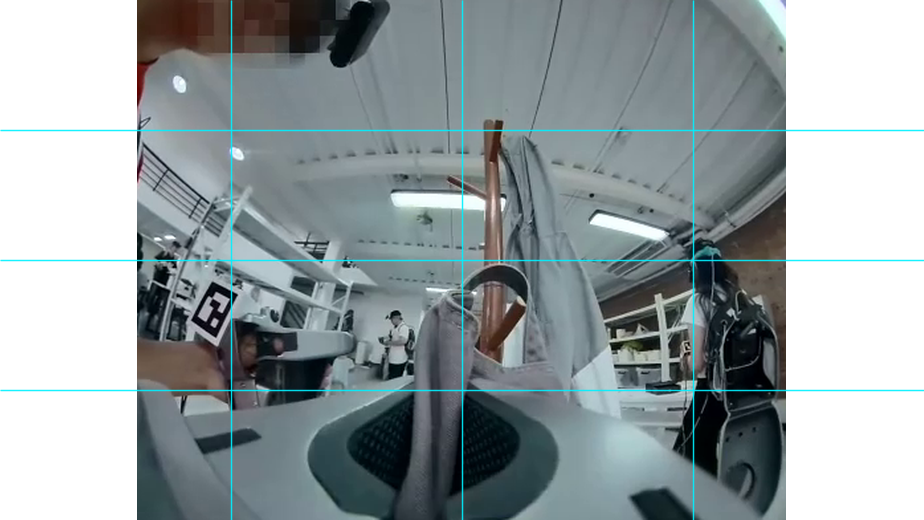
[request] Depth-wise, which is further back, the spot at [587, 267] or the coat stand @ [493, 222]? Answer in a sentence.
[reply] Between the coat stand @ [493, 222] and the spot at [587, 267], the one that lies farther from the camera is the spot at [587, 267].
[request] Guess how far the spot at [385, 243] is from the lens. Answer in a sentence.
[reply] From the lens, the spot at [385, 243] is about 3.49 metres away.
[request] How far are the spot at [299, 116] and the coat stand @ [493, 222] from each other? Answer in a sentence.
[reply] The 3D distance between the spot at [299, 116] and the coat stand @ [493, 222] comes to 2.32 metres.
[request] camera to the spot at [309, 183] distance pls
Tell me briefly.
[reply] The scene depth at the spot at [309, 183] is 2.10 metres.
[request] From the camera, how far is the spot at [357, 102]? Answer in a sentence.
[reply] The range from the camera to the spot at [357, 102] is 1.35 metres.
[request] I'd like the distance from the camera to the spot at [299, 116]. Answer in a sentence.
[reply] Looking through the camera, the spot at [299, 116] is about 1.35 metres away.
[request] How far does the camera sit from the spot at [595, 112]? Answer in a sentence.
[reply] The picture puts the spot at [595, 112] at a depth of 1.34 metres.
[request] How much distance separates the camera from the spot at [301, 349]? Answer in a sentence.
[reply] The z-distance from the camera to the spot at [301, 349] is 0.14 metres.
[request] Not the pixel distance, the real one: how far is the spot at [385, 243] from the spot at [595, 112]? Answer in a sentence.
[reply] Taking depth into account, the spot at [385, 243] and the spot at [595, 112] are 3.47 metres apart.
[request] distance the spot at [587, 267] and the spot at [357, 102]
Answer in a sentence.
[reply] The actual distance between the spot at [587, 267] and the spot at [357, 102] is close to 4.47 metres.
